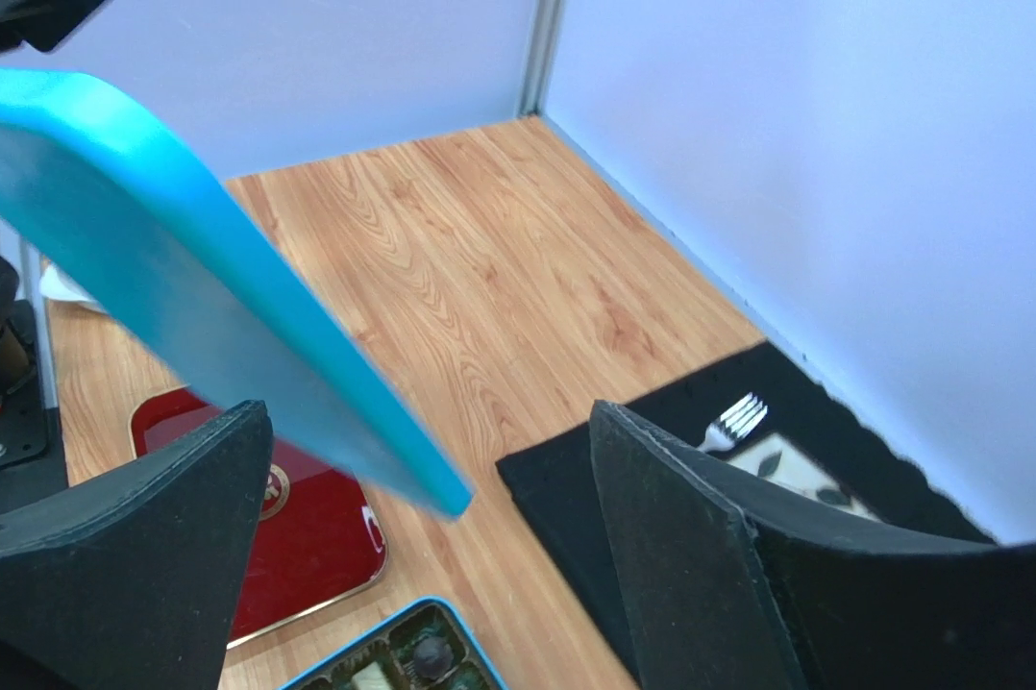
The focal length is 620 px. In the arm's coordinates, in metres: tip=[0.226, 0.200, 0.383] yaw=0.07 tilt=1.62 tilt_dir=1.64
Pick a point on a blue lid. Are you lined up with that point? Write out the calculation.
Blue lid: at (208, 267)
Going straight down, the gripper lands: below the image
Error right in the image ≈ -0.054 m
Error up in the image ≈ 0.022 m
Image right, in the arm's axes = (cos(yaw), sin(yaw)) = (cos(0.07), sin(0.07)) = (0.998, 0.070)
Image up, in the arm's axes = (-sin(yaw), cos(yaw)) = (-0.070, 0.998)
Move = error right · image right + error up · image up = -0.054 · (0.998, 0.070) + 0.022 · (-0.070, 0.998) = (-0.055, 0.018) m
New position = tip + move = (0.226, 0.200) + (-0.055, 0.018) = (0.171, 0.218) m
Length of the move = √((-0.055)² + 0.018²) = 0.058 m
Lined up (within 0.02 m)? 0.058 ≥ 0.02, so no
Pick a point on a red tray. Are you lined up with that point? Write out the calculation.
Red tray: at (319, 541)
Going straight down, the gripper lands: below the image
Error right in the image ≈ -0.057 m
Error up in the image ≈ 0.132 m
Image right, in the arm's axes = (cos(yaw), sin(yaw)) = (cos(0.07), sin(0.07)) = (0.998, 0.070)
Image up, in the arm's axes = (-sin(yaw), cos(yaw)) = (-0.070, 0.998)
Move = error right · image right + error up · image up = -0.057 · (0.998, 0.070) + 0.132 · (-0.070, 0.998) = (-0.066, 0.128) m
New position = tip + move = (0.226, 0.200) + (-0.066, 0.128) = (0.160, 0.328) m
Length of the move = √((-0.066)² + 0.128²) = 0.144 m
Lined up (within 0.02 m)? 0.144 ≥ 0.02, so no
